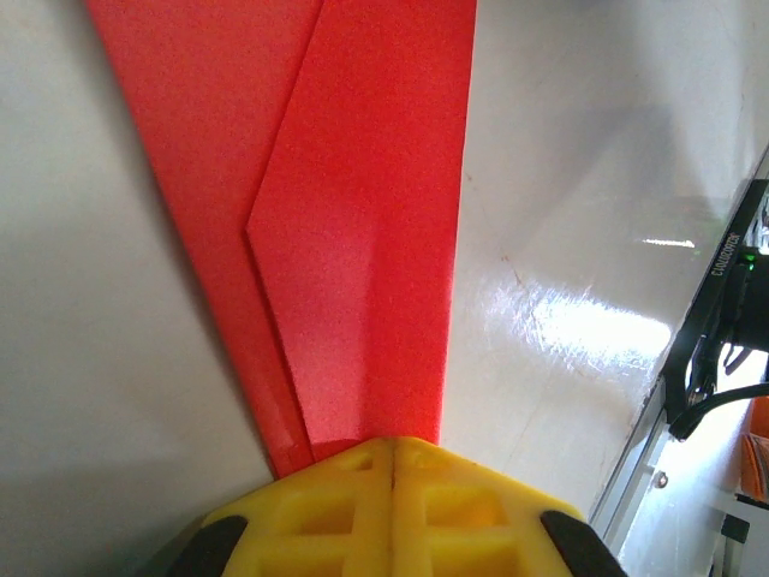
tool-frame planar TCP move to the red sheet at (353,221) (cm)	left: 1, up: 5
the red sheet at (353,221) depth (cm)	8
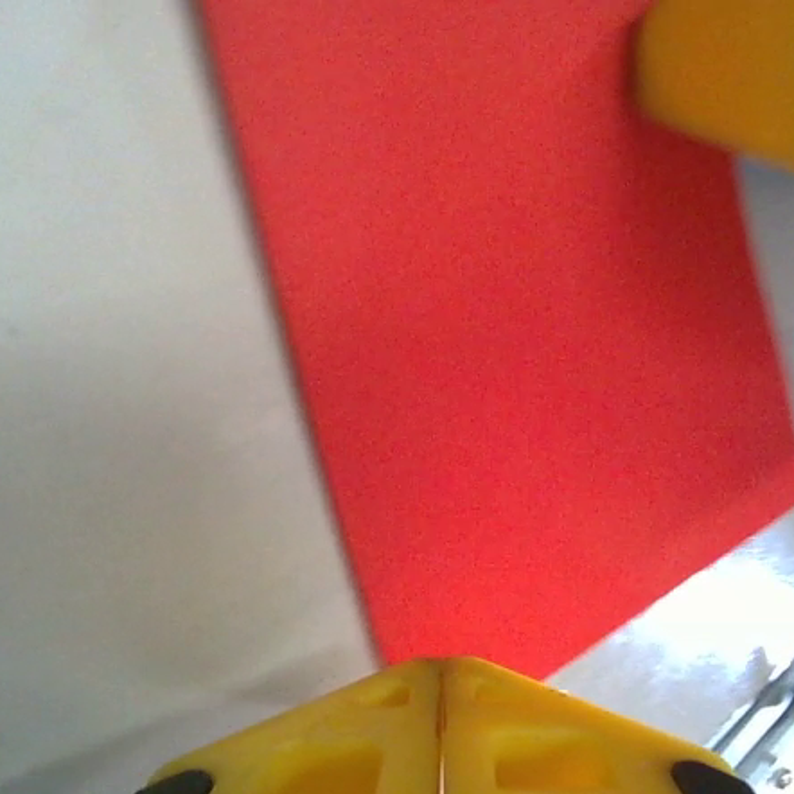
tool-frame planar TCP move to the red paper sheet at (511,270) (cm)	right: 1, up: 5
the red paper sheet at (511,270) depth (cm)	11
